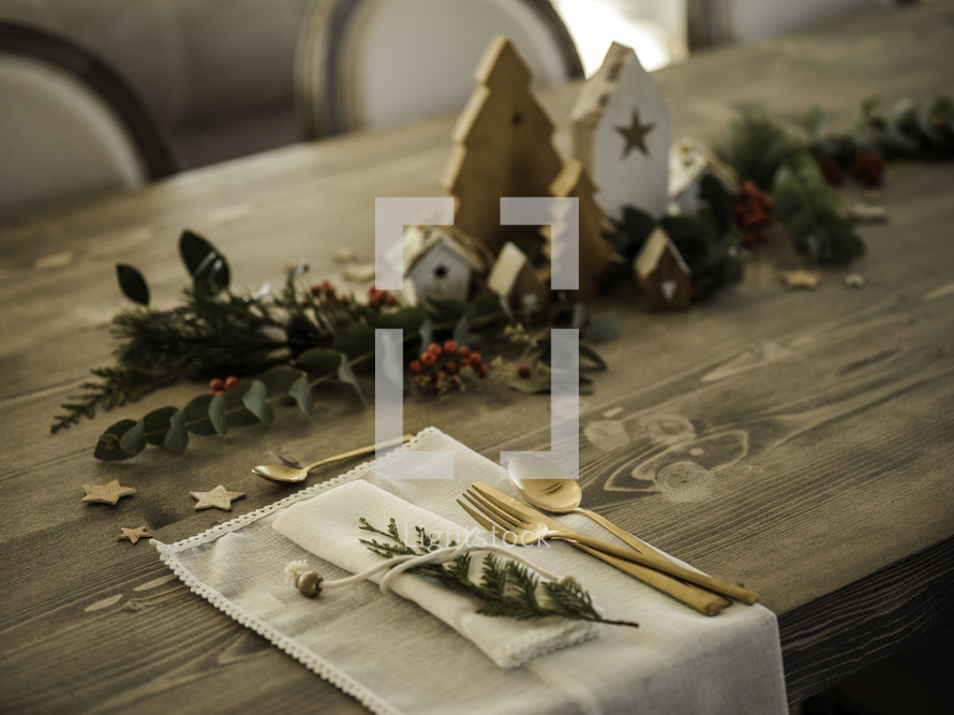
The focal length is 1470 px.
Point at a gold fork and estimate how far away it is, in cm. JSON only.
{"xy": [539, 531], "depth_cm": 93.3}
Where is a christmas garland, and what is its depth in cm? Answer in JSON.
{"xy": [443, 334], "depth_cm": 119.1}
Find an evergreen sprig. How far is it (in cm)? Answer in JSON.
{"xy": [495, 581], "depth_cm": 86.6}
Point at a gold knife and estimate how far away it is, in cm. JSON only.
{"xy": [627, 566], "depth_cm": 90.0}
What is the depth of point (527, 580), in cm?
86.1
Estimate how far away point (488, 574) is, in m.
0.872
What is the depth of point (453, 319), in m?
1.178
